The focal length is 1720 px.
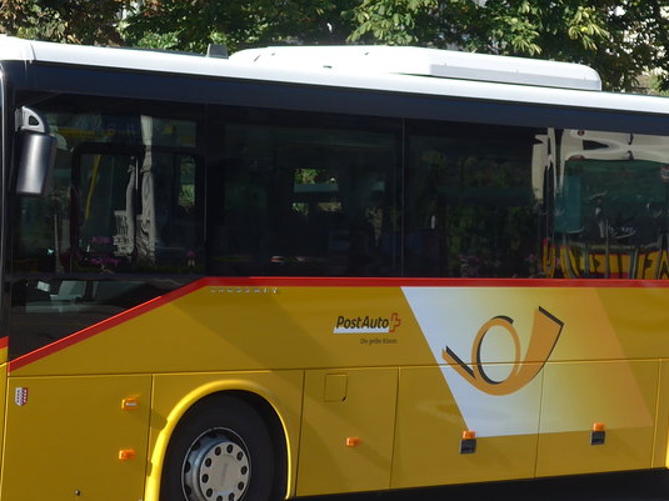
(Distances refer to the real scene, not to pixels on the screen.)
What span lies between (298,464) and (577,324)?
8.70 ft

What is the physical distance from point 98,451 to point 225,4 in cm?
1584

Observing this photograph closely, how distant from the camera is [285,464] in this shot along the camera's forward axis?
10784mm

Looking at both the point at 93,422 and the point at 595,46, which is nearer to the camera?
the point at 93,422

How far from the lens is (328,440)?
431 inches

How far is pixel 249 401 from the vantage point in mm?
10616

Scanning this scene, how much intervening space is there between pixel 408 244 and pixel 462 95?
1143mm

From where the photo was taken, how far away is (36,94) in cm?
954

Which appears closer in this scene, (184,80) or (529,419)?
(184,80)

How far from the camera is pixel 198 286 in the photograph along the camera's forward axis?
1024 cm

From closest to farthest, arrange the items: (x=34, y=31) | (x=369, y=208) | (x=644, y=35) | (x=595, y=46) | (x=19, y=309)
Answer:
1. (x=19, y=309)
2. (x=369, y=208)
3. (x=34, y=31)
4. (x=595, y=46)
5. (x=644, y=35)

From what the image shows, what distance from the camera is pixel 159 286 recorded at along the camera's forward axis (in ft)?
33.0

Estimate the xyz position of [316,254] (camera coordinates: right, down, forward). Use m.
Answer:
(-0.11, 0.02, 10.87)

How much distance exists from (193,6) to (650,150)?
41.6 feet

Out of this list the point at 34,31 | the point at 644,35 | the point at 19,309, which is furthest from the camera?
the point at 644,35

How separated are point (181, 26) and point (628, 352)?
13.4 meters

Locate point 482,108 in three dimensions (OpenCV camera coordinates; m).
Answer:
(1.02, -0.98, 11.86)

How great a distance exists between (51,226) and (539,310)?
158 inches

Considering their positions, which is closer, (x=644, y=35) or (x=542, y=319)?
(x=542, y=319)

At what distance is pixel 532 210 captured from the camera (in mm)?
12085

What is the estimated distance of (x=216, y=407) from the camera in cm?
1040

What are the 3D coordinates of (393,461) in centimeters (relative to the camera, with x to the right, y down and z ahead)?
(38, 137, 1132)

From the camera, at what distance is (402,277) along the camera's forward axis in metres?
11.3
